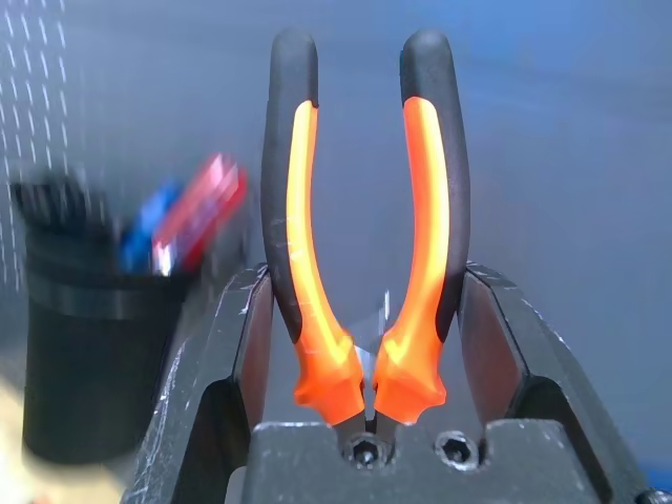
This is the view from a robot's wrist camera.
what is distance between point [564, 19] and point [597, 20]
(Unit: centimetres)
1.1 cm
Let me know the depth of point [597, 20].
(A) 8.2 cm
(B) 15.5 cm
B
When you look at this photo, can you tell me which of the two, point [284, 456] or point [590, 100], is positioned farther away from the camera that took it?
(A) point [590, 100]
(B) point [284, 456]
A
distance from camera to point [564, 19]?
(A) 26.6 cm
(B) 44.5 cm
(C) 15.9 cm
C
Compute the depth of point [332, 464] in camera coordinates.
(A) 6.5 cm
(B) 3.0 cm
A
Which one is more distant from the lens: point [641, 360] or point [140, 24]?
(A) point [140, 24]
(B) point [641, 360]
A
